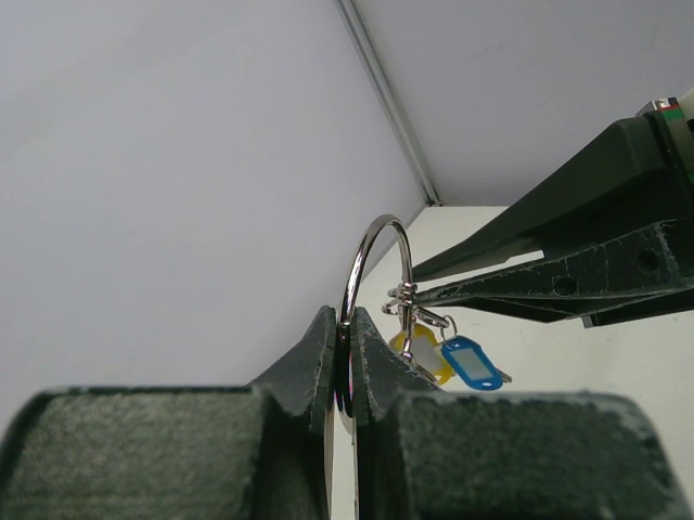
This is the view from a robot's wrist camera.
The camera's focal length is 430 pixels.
how far away is the surface at (337, 119) from the camera in this shot
(in centimeters)
Answer: About 82.4 centimeters
For the log: distance between the surface at (87, 119) and the surface at (215, 195)? (in centimeters)
Answer: About 19.9 centimeters
Would the surface at (215, 195) be more than 100 centimeters from the camera in this shot?
Answer: No
